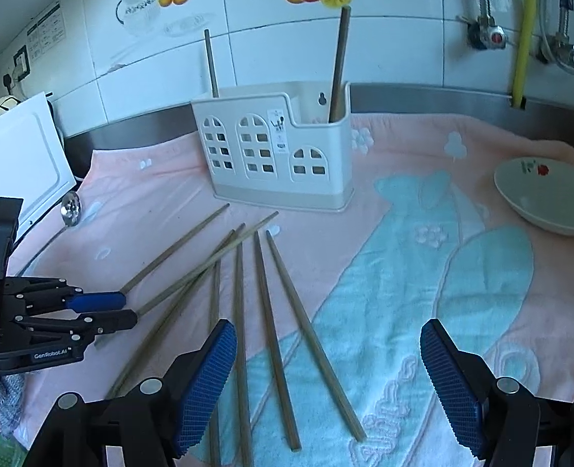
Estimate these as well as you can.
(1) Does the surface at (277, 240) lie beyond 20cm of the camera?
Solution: yes
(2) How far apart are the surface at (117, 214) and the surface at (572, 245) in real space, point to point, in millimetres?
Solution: Looks like 619mm.
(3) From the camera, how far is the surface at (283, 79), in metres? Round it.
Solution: The camera is 0.46m from the surface at (283, 79).
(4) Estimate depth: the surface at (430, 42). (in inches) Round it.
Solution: I'd estimate 14in.
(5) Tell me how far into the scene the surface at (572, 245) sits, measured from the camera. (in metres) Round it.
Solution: I'd estimate 0.23m.
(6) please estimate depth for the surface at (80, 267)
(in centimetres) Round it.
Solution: Approximately 36cm.
